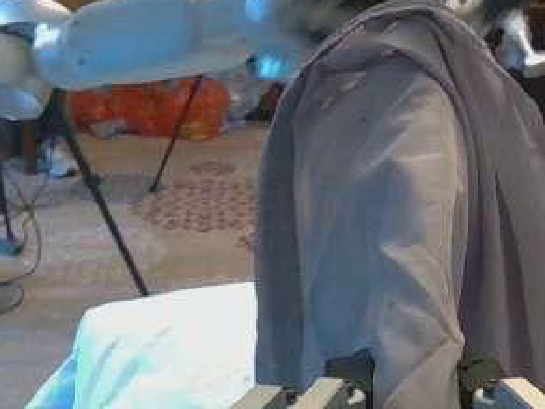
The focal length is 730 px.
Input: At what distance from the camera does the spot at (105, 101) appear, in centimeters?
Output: Estimated at 383.1 cm.
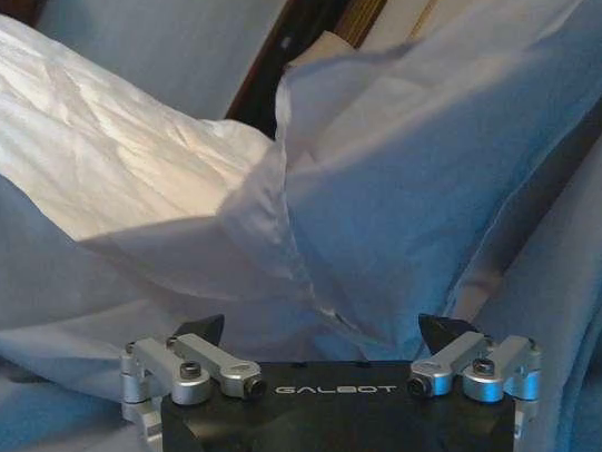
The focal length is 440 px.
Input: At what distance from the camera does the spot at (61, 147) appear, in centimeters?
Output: Estimated at 56.2 cm.
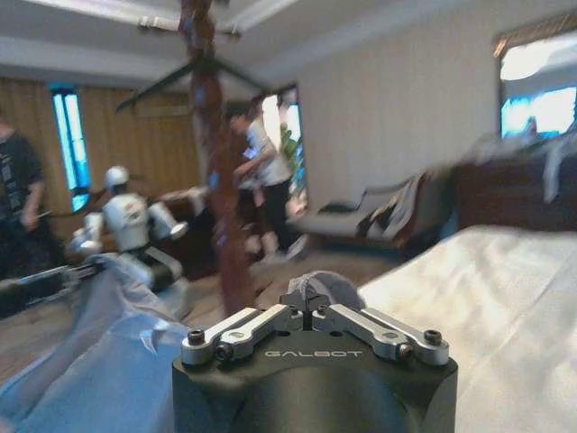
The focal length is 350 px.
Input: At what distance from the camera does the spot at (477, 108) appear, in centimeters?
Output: Estimated at 316.1 cm.
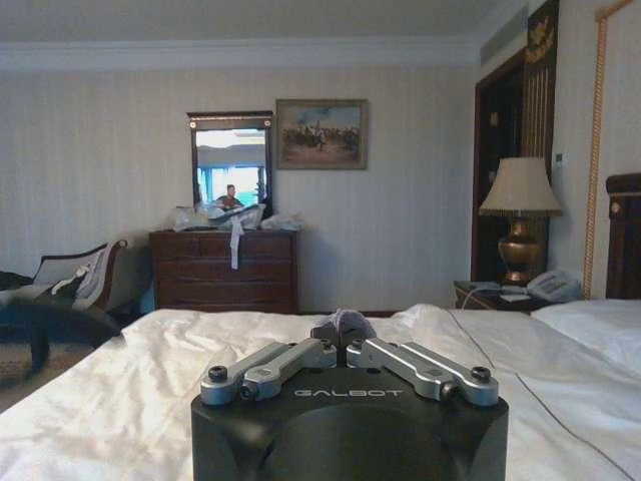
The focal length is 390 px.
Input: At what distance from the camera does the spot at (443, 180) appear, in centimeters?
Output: Estimated at 353.6 cm.
